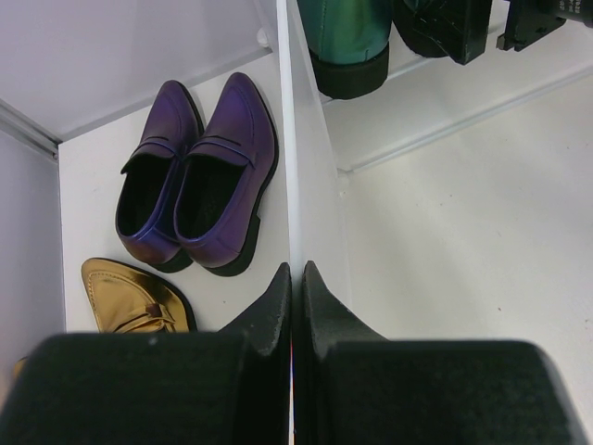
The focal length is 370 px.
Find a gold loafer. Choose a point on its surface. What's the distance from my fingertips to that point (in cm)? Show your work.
Where the fingertips would meet: pixel (297, 269), depth ~ 14.9 cm
Gold loafer: pixel (132, 300), depth ~ 44.2 cm
Forward = object depth - fingertip depth = 44.2 - 14.9 = 29.3 cm
Right of the fingertips ~ -20.4 cm
Down from the fingertips ~ 7.5 cm
Distance = sqrt(forward**2 + right**2 + down**2) = sqrt(29.3**2 + (-20.4)**2 + 7.5**2) = 36.5 cm
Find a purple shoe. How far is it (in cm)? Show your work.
Location: (233, 159)
Opposite edges: (186, 162), (267, 183)
Size in pixels = sqrt((267 - 186)**2 + (183 - 162)**2) = 84 px
Real size ~ 10.7 cm
Depth = focal length * real size / size in pixels = 370 * 10.7 / 84 = 47.1 cm
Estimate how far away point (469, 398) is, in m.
0.031
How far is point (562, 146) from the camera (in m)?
0.448
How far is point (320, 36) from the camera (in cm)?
30.4
